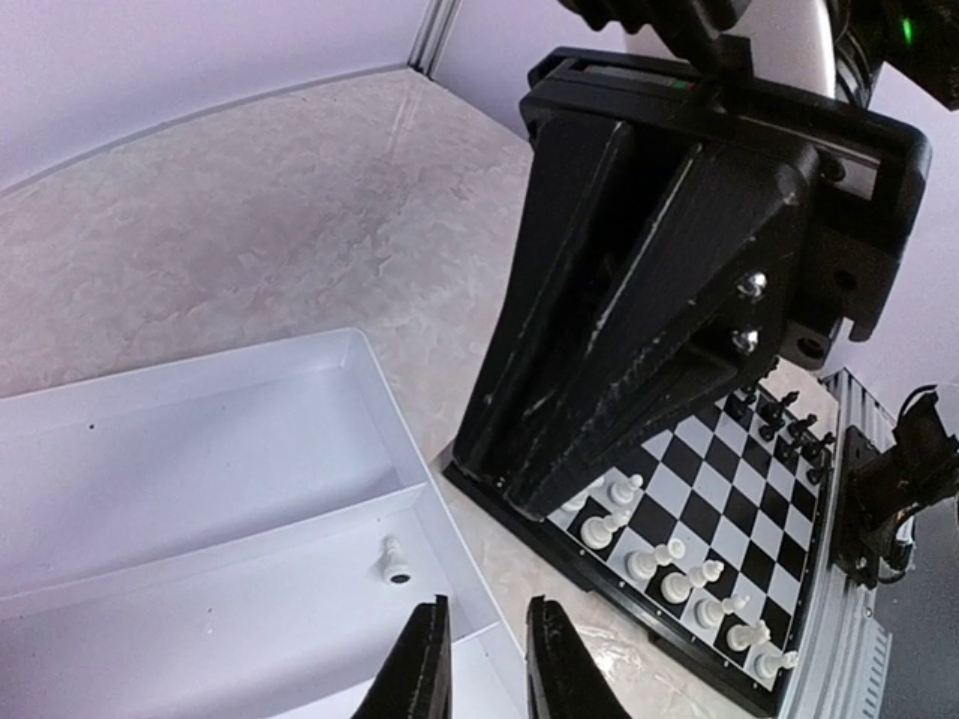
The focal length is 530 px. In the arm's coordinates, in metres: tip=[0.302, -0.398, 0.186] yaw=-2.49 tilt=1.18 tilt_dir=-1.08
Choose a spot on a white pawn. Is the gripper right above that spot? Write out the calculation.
White pawn: at (640, 562)
Going straight down, the gripper lands at: (363, 683)
Gap right in the picture ≈ 0.153 m
Gap up in the picture ≈ 0.071 m
Picture right, in the arm's axes = (cos(yaw), sin(yaw)) = (cos(-2.49), sin(-2.49)) = (-0.795, -0.606)
Picture up, in the arm's axes = (-sin(yaw), cos(yaw)) = (0.606, -0.795)
Move = gap right × picture right + gap up × picture up = 0.153 × (-0.795, -0.606) + 0.071 × (0.606, -0.795) = (-0.079, -0.149) m
Goal = tip + move = (0.302, -0.398) + (-0.079, -0.149) = (0.223, -0.547) m
Length of the move = √((-0.079)² + (-0.149)²) = 0.169 m
Lined up (within 0.02 m)? 0.169 ≥ 0.02, so no
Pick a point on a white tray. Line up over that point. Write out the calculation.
White tray: at (201, 508)
Going straight down, the gripper lands at: (363, 683)
Gap right in the picture ≈ -0.095 m
Gap up in the picture ≈ 0.077 m
Picture right, in the arm's axes = (cos(yaw), sin(yaw)) = (cos(-2.49), sin(-2.49)) = (-0.795, -0.606)
Picture up, in the arm's axes = (-sin(yaw), cos(yaw)) = (0.606, -0.795)
Move = gap right × picture right + gap up × picture up = -0.095 × (-0.795, -0.606) + 0.077 × (0.606, -0.795) = (0.122, -0.004) m
Goal = tip + move = (0.302, -0.398) + (0.122, -0.004) = (0.424, -0.402) m
Length of the move = √(0.122² + (-0.004)²) = 0.122 m
Lined up before the move (within 0.02 m)? 0.122 ≥ 0.02, so no
